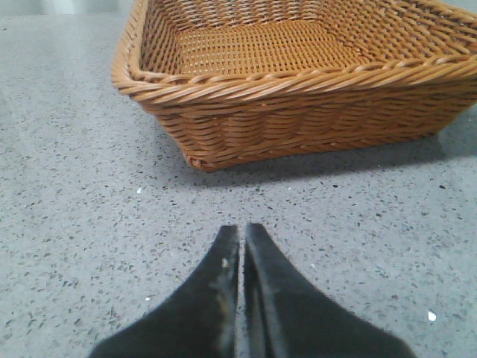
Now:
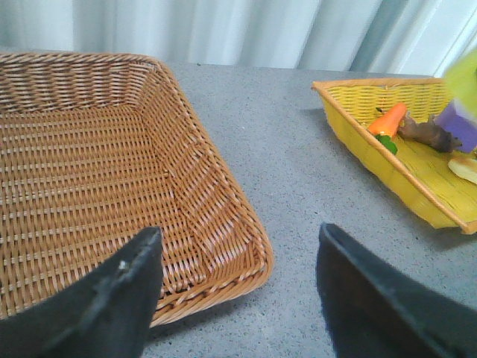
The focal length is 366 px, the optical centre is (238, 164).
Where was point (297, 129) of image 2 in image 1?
out of view
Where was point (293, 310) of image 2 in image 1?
out of view
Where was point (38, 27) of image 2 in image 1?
out of view
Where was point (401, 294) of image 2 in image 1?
on the gripper
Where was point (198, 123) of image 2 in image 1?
out of view
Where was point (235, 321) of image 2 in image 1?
out of view
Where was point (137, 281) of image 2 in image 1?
on the gripper
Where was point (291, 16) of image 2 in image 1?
out of view
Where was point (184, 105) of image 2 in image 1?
out of view
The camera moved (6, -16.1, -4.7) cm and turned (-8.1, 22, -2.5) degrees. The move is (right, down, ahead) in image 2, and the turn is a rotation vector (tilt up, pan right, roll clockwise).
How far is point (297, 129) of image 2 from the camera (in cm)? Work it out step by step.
In image 1: out of view, so can't triangulate
Depth ≈ 55.3 cm
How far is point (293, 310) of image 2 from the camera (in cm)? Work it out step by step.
In image 1: out of view, so can't triangulate
Depth ≈ 32.9 cm
